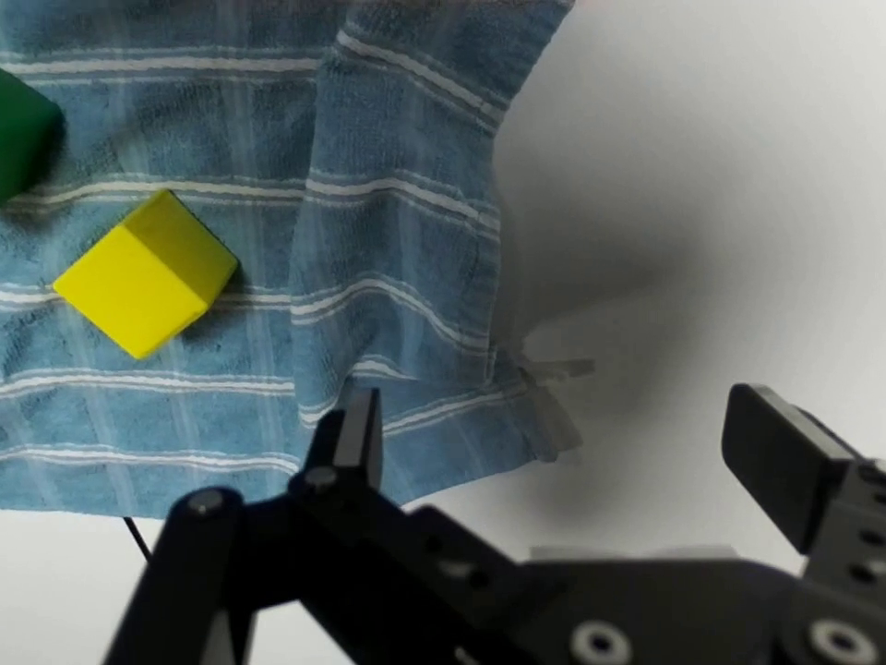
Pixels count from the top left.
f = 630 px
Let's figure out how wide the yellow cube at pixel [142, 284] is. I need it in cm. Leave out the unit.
6.6
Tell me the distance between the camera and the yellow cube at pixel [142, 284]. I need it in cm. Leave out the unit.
27.5
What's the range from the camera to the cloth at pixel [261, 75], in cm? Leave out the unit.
27.2
